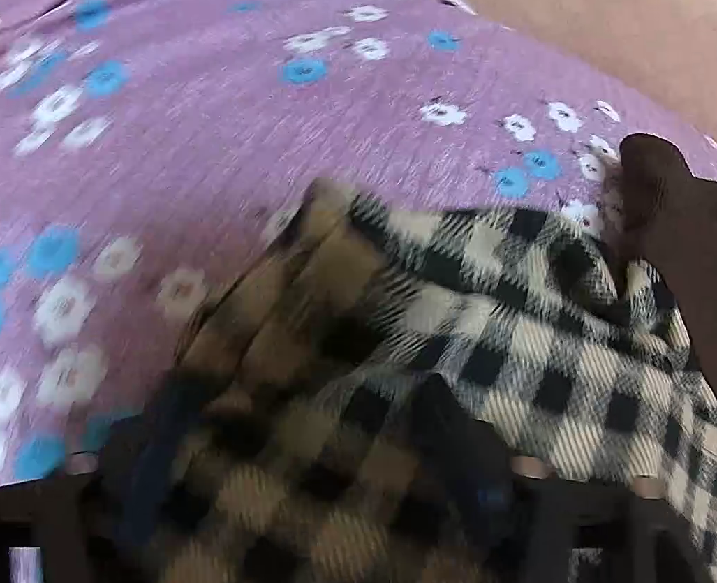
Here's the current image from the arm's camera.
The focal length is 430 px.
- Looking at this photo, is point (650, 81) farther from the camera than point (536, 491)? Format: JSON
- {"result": true}
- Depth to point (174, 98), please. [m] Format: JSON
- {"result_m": 0.175}
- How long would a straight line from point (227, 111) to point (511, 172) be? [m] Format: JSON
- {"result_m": 0.132}
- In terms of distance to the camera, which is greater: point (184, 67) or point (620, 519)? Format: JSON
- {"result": "point (184, 67)"}
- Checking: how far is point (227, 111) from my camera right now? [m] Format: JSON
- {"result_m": 0.176}
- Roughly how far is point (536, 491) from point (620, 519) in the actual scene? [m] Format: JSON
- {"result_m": 0.020}
